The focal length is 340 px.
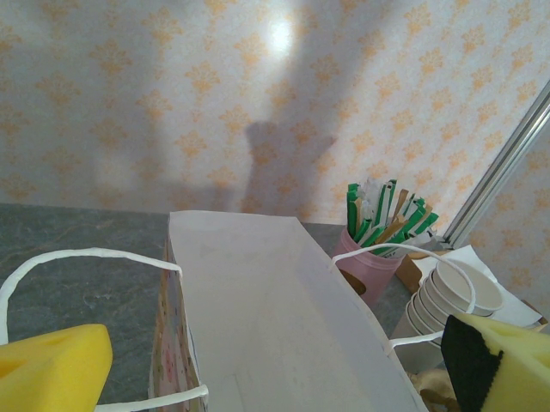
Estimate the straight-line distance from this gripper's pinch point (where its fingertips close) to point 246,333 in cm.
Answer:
32.1

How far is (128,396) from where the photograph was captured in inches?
15.53

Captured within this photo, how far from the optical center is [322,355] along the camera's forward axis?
28.3 centimetres

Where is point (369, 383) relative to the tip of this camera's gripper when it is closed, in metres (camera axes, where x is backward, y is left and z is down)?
(-0.140, -0.067, 0.088)

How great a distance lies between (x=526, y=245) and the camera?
2.677 feet

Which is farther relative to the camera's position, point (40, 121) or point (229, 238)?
point (40, 121)

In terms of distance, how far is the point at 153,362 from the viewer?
34.7 cm

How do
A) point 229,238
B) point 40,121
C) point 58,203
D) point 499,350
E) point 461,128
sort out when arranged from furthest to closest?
point 461,128, point 58,203, point 40,121, point 229,238, point 499,350

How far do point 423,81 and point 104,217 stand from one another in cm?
68.3

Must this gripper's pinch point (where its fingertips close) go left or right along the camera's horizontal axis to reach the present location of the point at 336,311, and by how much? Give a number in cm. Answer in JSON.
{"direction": "right", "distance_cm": 5.0}

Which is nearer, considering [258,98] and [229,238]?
[229,238]

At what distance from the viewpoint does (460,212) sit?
3.125ft

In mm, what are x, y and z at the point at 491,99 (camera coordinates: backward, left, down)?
(-752, -495, -242)

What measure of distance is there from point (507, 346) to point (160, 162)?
0.630 metres

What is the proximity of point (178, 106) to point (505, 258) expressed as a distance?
2.846 ft

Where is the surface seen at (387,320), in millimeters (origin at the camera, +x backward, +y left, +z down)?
(-618, -214, 209)

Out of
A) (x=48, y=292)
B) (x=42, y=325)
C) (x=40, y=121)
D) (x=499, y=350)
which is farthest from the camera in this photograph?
(x=40, y=121)

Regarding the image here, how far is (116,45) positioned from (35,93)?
146mm

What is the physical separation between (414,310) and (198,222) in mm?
347

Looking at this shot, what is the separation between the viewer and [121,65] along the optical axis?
525 millimetres

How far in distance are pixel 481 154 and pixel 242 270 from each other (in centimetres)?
78.7

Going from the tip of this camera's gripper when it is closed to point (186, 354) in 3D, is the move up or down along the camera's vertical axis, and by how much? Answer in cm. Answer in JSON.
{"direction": "down", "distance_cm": 5.1}

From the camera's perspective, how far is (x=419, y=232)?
51.2cm

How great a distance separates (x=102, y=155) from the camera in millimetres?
597

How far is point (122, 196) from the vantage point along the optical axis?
652 millimetres

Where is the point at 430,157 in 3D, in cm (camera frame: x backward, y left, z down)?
(-80.8, -38.2, -11.9)

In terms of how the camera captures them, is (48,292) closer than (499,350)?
No
